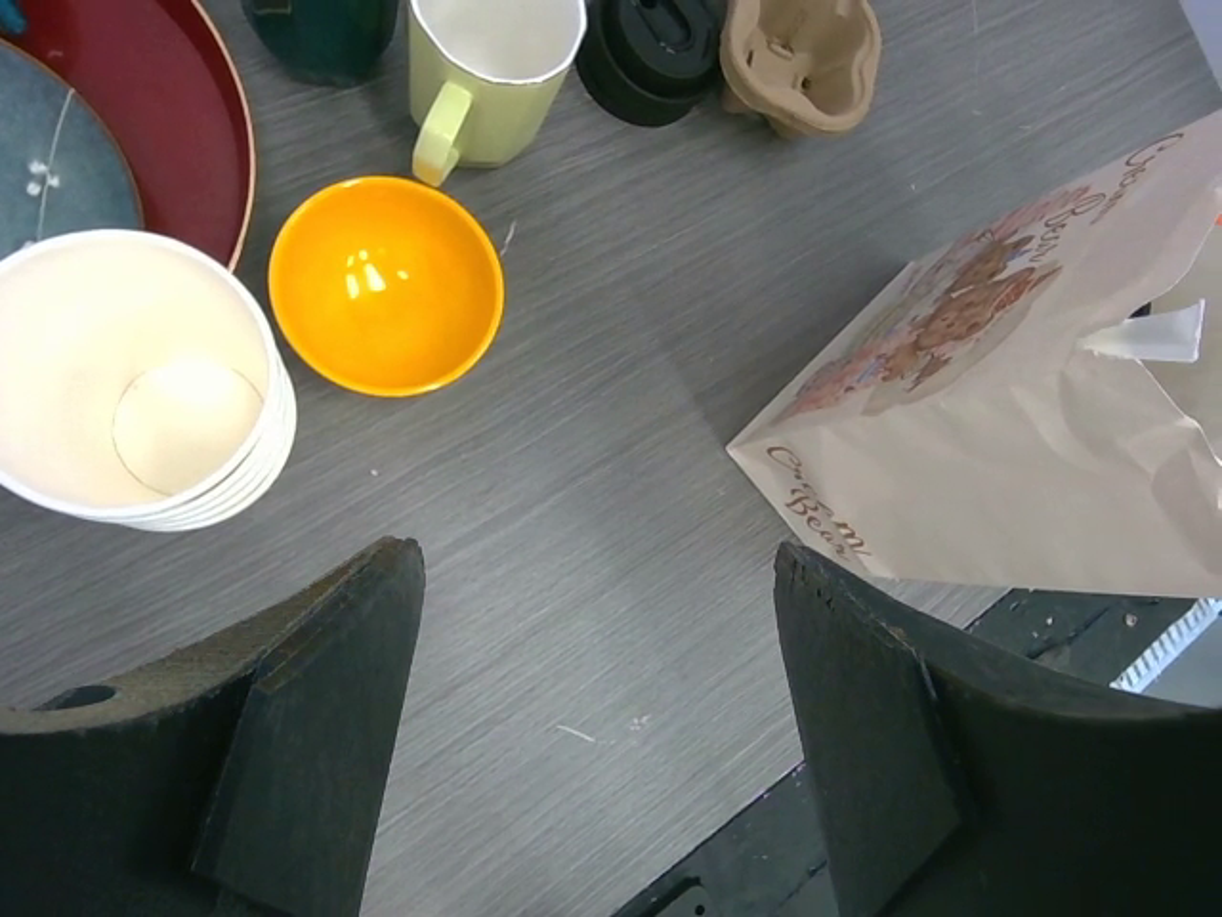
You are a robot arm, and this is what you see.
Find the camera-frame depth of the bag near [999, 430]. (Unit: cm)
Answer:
29.4 centimetres
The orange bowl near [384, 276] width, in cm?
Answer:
11.1 centimetres
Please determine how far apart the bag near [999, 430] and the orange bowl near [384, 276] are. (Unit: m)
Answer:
0.308 metres
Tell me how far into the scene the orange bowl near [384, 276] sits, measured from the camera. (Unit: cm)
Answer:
40.2 centimetres
